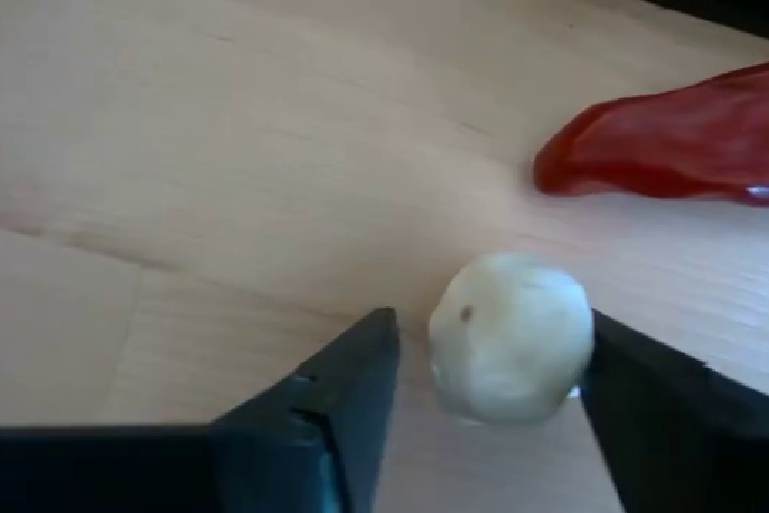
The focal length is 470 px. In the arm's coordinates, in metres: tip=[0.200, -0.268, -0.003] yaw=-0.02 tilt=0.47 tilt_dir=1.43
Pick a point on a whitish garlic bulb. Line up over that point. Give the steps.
Whitish garlic bulb: pixel (510, 339)
Where the gripper would land: (479, 334)
Error right in the image: about 0.002 m
Error up in the image: about 0.001 m
Image right, in the arm's axes = (cos(yaw), sin(yaw)) = (cos(-0.02), sin(-0.02)) = (1.000, -0.020)
Image up, in the arm's axes = (-sin(yaw), cos(yaw)) = (0.020, 1.000)
Move = error right * image right + error up * image up = 0.002 * (1.000, -0.020) + 0.001 * (0.020, 1.000) = (0.002, 0.001) m
Target = tip + move = (0.200, -0.268) + (0.002, 0.001) = (0.202, -0.267) m
Distance to move = sqrt(0.002^2 + 0.001^2) = 0.002 m
Lined up before the move (within 0.02 m)? 0.002 < 0.02, so yes
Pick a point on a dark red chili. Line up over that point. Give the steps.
Dark red chili: pixel (721, 136)
Where the gripper would land: (479, 334)
Error right in the image: about 0.049 m
Error up in the image: about 0.043 m
Image right, in the arm's axes = (cos(yaw), sin(yaw)) = (cos(-0.02), sin(-0.02)) = (1.000, -0.020)
Image up, in the arm's axes = (-sin(yaw), cos(yaw)) = (0.020, 1.000)
Move = error right * image right + error up * image up = 0.049 * (1.000, -0.020) + 0.043 * (0.020, 1.000) = (0.050, 0.042) m
Target = tip + move = (0.200, -0.268) + (0.050, 0.042) = (0.250, -0.226) m
Distance to move = sqrt(0.050^2 + 0.042^2) = 0.065 m
Lined up before the move (within 0.02 m)? 0.065 >= 0.02, so no
